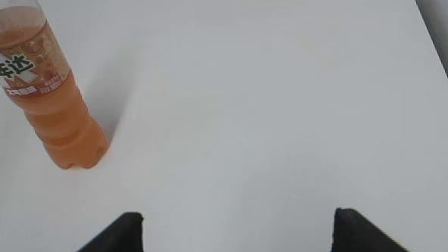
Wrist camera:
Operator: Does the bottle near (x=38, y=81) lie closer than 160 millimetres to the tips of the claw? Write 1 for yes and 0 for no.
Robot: 0
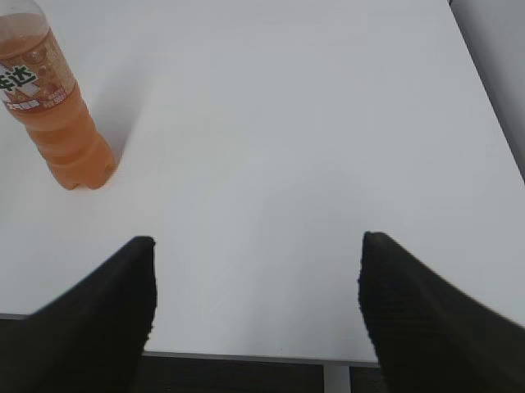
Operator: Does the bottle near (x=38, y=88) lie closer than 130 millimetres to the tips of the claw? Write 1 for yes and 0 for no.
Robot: 0
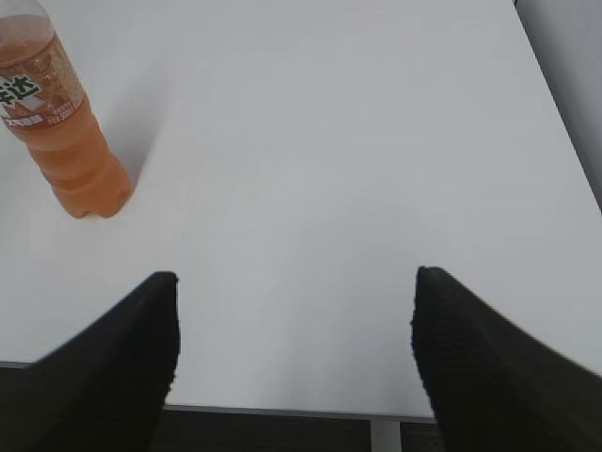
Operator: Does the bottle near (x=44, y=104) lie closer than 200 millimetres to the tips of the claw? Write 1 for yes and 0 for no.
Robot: 0
